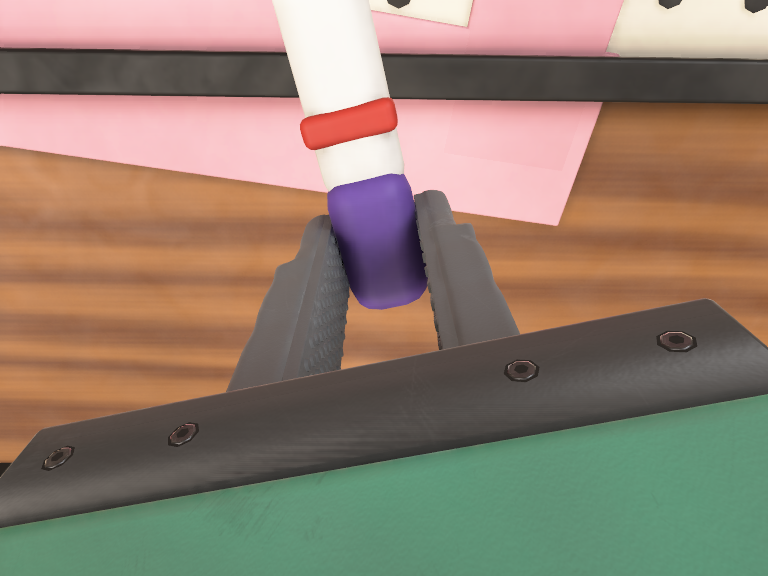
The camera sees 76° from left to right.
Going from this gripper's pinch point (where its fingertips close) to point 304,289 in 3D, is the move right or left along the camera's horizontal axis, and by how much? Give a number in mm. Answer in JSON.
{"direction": "left", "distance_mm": 20}

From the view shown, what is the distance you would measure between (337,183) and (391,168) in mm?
18

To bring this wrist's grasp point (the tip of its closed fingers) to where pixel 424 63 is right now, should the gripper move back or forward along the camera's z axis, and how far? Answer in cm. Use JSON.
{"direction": "forward", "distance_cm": 11.7}

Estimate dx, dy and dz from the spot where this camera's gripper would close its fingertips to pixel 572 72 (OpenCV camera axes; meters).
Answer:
(0.118, -0.113, 0.120)

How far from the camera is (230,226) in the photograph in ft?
1.226

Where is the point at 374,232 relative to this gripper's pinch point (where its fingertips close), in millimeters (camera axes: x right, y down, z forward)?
(-2, 3, -25)

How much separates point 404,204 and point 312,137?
0.116 ft

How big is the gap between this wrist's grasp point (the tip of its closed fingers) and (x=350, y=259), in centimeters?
2.4

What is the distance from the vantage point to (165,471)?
0.068 meters

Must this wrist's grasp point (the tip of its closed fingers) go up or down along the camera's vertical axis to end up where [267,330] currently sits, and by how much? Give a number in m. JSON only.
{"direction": "down", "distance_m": 0.031}

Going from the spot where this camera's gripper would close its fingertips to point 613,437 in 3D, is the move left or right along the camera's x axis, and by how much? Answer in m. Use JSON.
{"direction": "right", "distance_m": 0.026}

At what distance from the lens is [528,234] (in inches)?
14.91

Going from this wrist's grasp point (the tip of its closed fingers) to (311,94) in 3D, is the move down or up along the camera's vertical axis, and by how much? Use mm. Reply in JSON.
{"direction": "up", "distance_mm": 38}

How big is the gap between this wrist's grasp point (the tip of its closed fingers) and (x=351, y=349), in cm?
25.8

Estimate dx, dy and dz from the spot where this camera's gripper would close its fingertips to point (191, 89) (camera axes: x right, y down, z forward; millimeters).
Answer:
(-119, -104, 123)

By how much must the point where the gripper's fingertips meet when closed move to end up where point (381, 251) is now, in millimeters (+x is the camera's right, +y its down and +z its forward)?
(0, 9, -23)

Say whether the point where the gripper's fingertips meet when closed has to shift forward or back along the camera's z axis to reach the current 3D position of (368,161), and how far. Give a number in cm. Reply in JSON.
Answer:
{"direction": "back", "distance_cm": 3.0}

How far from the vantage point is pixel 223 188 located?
359 mm

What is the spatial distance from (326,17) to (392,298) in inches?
3.46

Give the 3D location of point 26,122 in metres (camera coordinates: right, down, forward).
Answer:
(-0.240, -0.111, 0.330)
